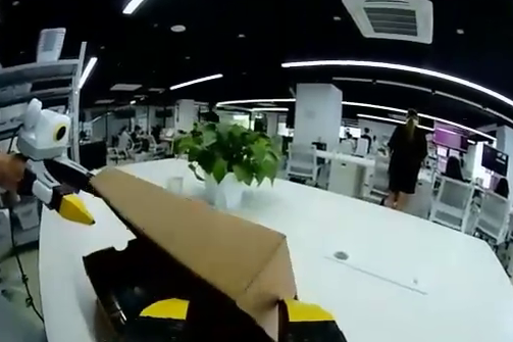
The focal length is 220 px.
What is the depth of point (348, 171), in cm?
278.4
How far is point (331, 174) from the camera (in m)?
2.938
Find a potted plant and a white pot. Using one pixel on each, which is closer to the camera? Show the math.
Potted plant: pixel (235, 155), depth ≈ 67.8 cm
White pot: pixel (225, 195), depth ≈ 75.5 cm
Depths: 67.8 < 75.5
Closer: potted plant
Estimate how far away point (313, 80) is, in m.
4.801
